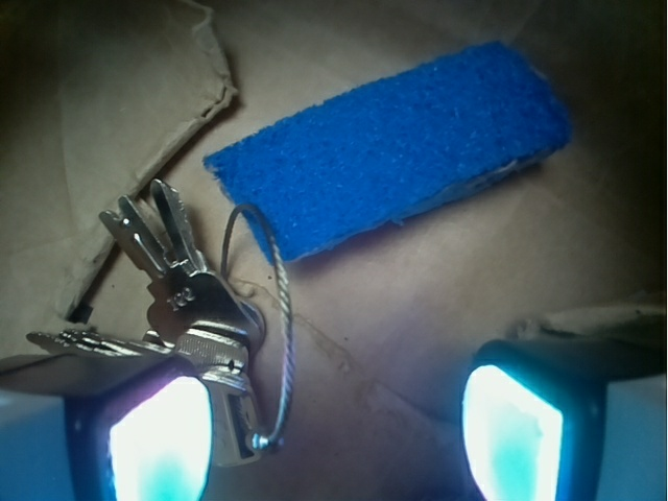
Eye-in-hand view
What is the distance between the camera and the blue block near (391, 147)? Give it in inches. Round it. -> 3
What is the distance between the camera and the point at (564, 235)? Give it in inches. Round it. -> 3
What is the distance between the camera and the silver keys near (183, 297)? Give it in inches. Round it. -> 3
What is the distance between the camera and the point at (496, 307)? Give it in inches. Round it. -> 3
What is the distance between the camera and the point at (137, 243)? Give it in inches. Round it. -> 3
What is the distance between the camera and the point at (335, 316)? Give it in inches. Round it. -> 4
